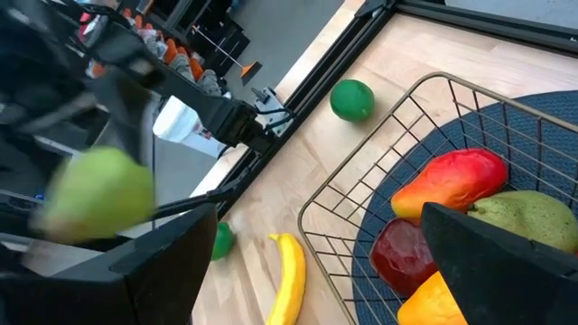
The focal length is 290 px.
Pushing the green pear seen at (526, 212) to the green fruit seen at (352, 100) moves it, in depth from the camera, farther
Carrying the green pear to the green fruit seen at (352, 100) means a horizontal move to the left in the frame.
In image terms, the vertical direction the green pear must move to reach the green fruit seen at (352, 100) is up.
